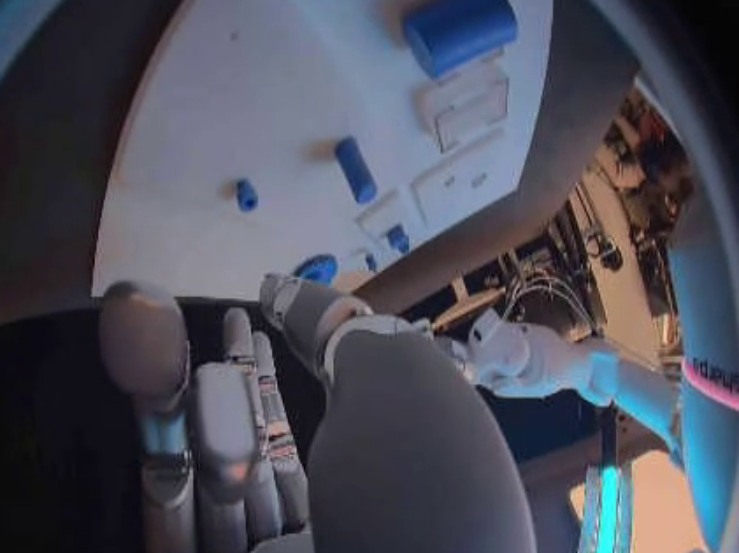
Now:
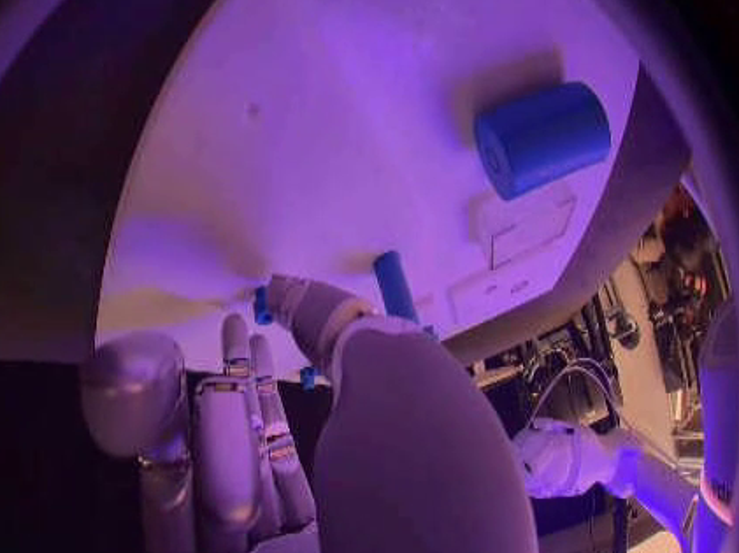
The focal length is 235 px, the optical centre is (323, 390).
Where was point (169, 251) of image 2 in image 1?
[166, 156]
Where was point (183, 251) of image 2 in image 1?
[178, 155]
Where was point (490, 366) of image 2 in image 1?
[472, 289]
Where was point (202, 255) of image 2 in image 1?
[194, 157]
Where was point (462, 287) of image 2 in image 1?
[423, 180]
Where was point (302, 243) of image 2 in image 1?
[275, 139]
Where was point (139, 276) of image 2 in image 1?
[139, 185]
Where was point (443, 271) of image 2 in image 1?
[401, 162]
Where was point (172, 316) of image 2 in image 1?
[166, 226]
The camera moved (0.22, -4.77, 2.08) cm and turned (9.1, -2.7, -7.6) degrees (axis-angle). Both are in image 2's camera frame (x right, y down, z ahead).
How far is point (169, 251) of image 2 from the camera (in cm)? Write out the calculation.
Same point in image 1: (166, 156)
Lens distortion: too large to triangulate
Depth: about 8.8 cm
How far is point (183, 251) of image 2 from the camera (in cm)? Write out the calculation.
Same point in image 1: (178, 155)
Lens distortion: too large to triangulate
Depth: about 9.1 cm
